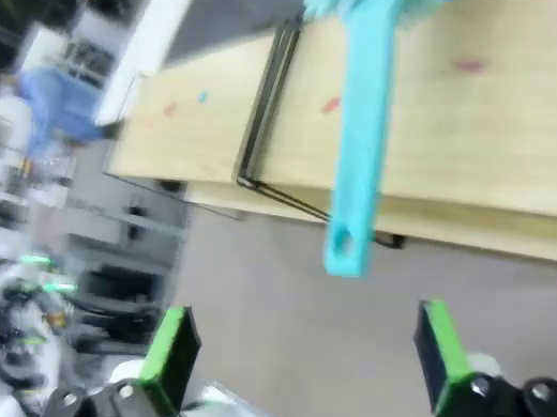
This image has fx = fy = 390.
Measured in 3D, the distance from the point at x=106, y=367 to the point at x=348, y=357 is 2110 mm.
The image puts the point at x=281, y=317 at a depth of 767 mm.
As the crow flies, the point at x=495, y=226 to the point at x=281, y=317 is 491 mm.
The point at x=348, y=357 sits 643 mm from the camera.
